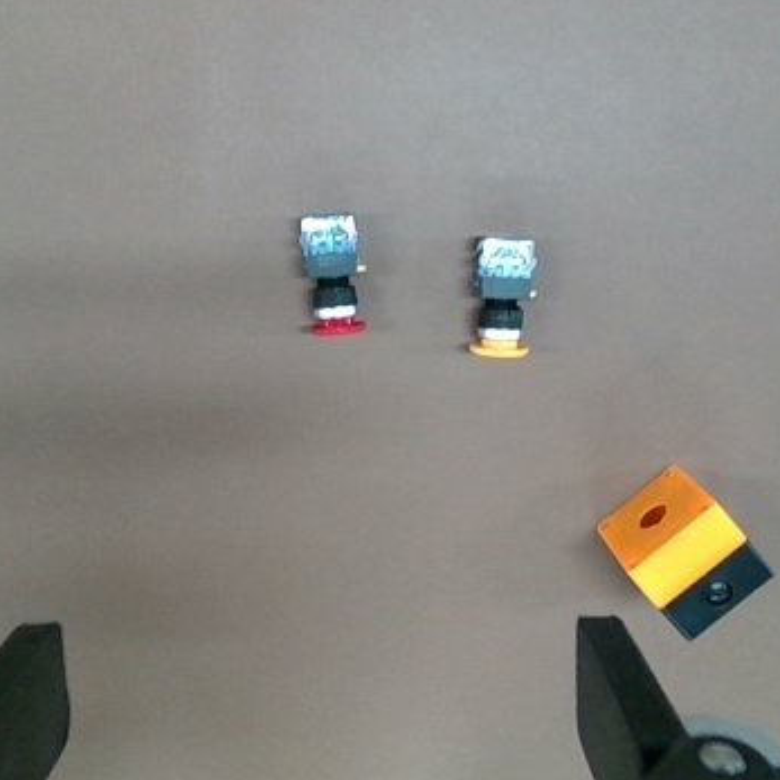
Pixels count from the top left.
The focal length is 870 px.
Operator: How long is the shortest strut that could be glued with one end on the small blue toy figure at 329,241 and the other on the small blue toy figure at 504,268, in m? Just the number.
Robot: 0.068
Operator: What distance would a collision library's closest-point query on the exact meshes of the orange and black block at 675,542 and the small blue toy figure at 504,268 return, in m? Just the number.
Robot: 0.128
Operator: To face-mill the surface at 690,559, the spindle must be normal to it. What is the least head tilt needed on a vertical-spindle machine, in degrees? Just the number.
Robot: 8
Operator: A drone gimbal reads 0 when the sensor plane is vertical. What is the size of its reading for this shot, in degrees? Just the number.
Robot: 75
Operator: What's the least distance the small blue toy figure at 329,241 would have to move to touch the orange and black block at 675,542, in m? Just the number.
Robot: 0.212
